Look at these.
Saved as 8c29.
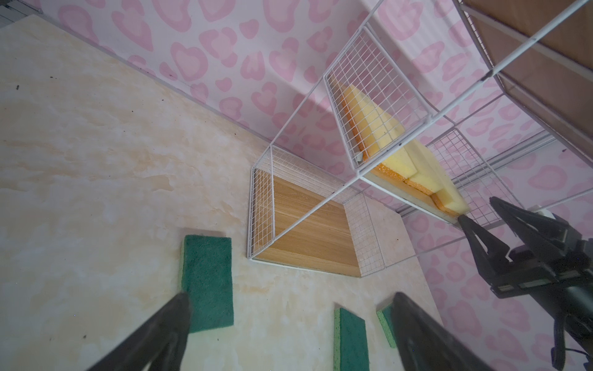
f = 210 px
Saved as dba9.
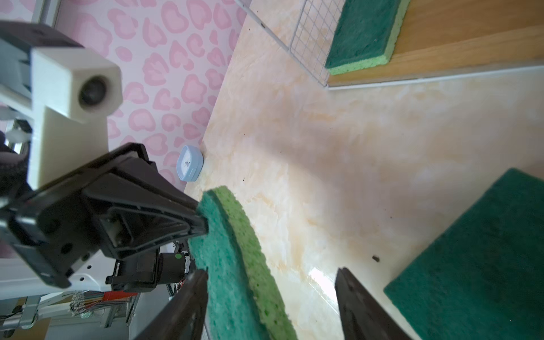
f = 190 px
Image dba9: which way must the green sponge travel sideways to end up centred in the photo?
Left.
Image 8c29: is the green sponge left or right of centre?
Left.
